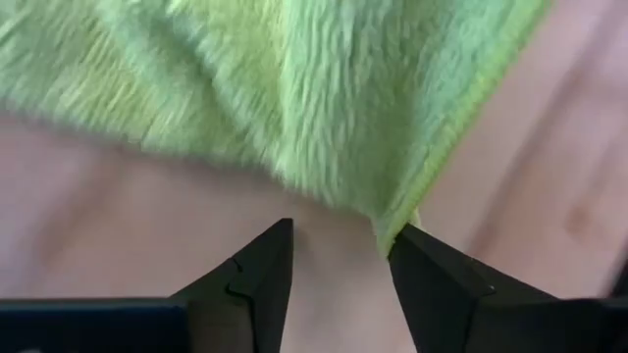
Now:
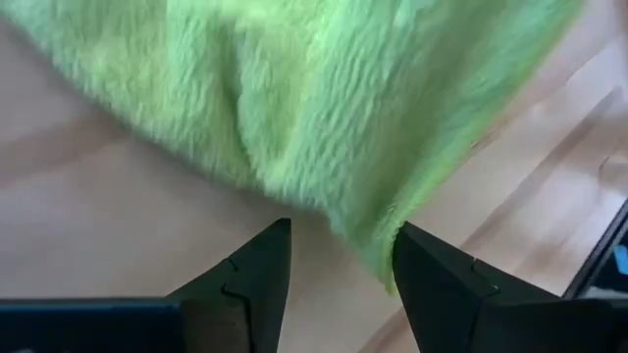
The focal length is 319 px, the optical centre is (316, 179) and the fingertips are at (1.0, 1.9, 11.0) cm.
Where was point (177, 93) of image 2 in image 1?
[161, 96]
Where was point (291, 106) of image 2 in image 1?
[275, 73]
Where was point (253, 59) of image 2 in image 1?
[209, 36]
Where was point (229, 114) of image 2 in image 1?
[218, 102]
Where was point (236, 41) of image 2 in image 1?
[180, 24]
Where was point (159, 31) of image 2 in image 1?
[106, 45]
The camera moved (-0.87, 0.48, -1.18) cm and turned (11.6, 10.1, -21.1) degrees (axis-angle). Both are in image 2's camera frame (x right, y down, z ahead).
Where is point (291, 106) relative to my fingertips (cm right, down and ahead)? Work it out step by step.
Same point in image 1: (275, 73)
Lens distortion: small
With the camera's turn undone = (275, 73) rotated by (-11.6, -10.1, 21.1) degrees = (250, 120)
Disparity in x = 250 − 291 = -41 px
Pixels from centre = 250 − 316 = -66 px
Depth = (focal length × move right − pixels from centre × move ahead) ÷ disparity = (319 × (-0.87) − (-66) × (-1.18)) ÷ (-41) = (-277.53 − 77.88) ÷ (-41) = -355.41 ÷ (-41) = 8.7 cm
Right of the camera = (x − centre x) × depth ÷ focal length = (291 − 316) × 8.7 ÷ 319 = -0.7 cm
Down from the camera = (y − centre y) × depth ÷ focal length = (106 − 179) × 8.7 ÷ 319 = -2.0 cm
Offset = (right, down, depth) − fingertips = (-0.7, -2.0, 8.7) − (1.0, 1.9, 11.0) = (-1.7, -3.9, -2.3) cm
Between the fingers? no
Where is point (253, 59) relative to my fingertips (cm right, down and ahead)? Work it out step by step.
Same point in image 1: (209, 36)
Lens distortion: small
With the camera's turn undone = (209, 36) rotated by (-11.6, -10.1, 21.1) degrees = (203, 63)
Disparity in x = 203 − 253 = -50 px
Pixels from centre = 203 − 316 = -113 px
Depth = (focal length × move right − pixels from centre × move ahead) ÷ disparity = (319 × (-0.87) − (-113) × (-1.18)) ÷ (-50) = (-277.53 − 133.34) ÷ (-50) = -410.87 ÷ (-50) = 8.2 cm
Right of the camera = (x − centre x) × depth ÷ focal length = (253 − 316) × 8.2 ÷ 319 = -1.6 cm
Down from the camera = (y − centre y) × depth ÷ focal length = (59 − 179) × 8.2 ÷ 319 = -3.1 cm
Offset = (right, down, depth) − fingertips = (-1.6, -3.1, 8.2) − (1.0, 1.9, 11.0) = (-2.6, -5.0, -2.8) cm
Between the fingers? no
